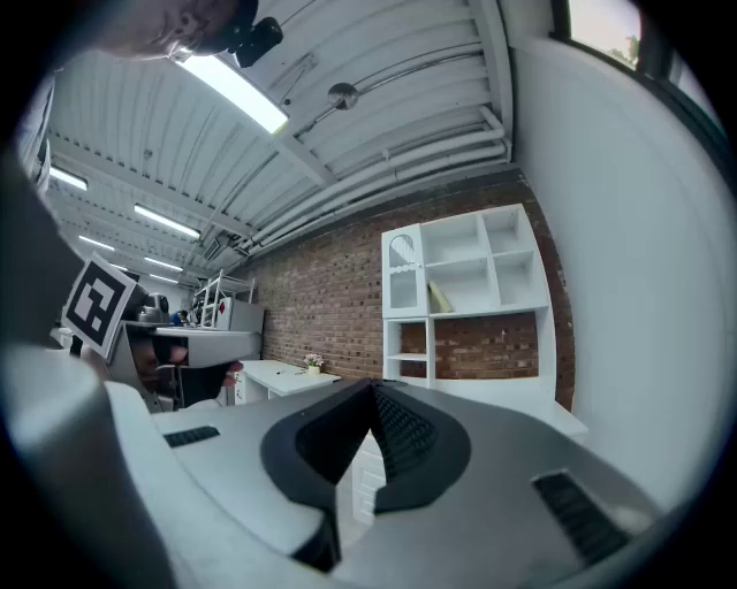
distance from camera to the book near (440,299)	1.04m
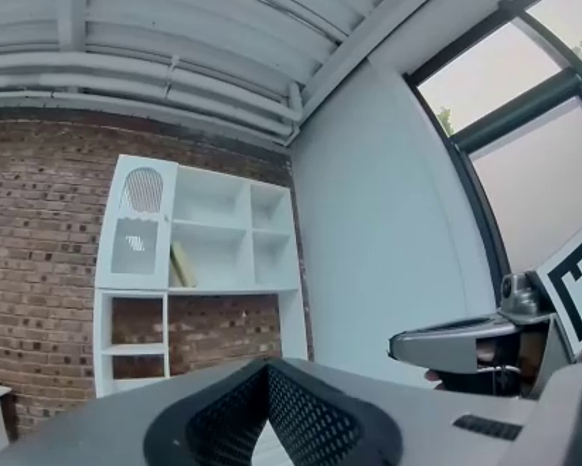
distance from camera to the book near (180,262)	0.90m
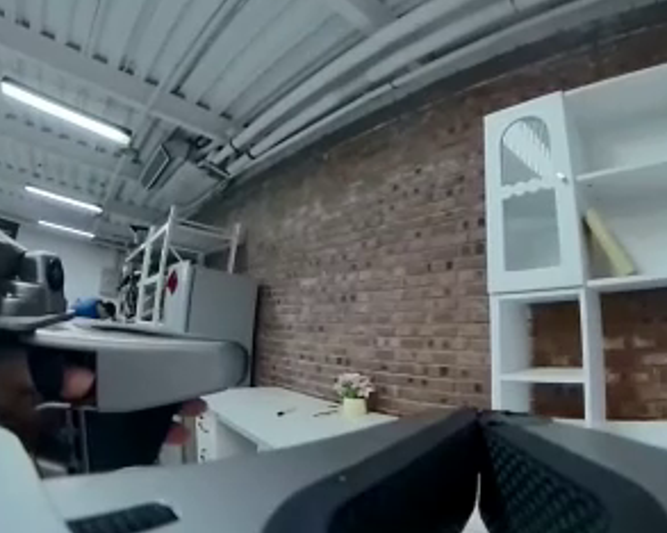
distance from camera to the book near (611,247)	0.72m
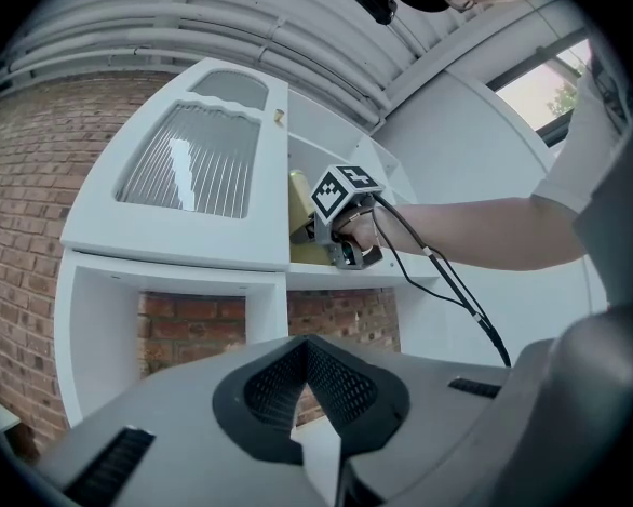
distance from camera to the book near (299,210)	0.31m
